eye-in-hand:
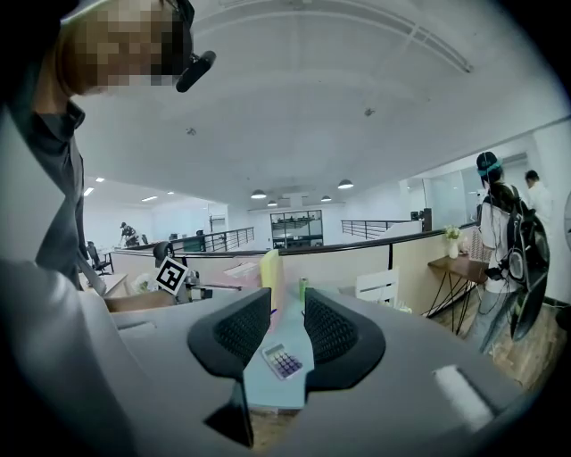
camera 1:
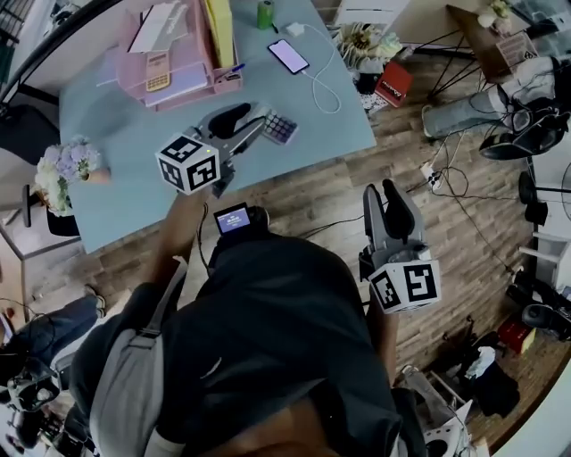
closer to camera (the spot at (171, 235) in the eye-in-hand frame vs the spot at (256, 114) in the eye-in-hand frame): The spot at (256, 114) in the eye-in-hand frame
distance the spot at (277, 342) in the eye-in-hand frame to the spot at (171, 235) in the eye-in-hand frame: 624 centimeters
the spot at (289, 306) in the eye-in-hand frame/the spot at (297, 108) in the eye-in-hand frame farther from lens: The spot at (297, 108) in the eye-in-hand frame
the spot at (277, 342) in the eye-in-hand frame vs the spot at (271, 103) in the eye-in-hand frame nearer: The spot at (277, 342) in the eye-in-hand frame
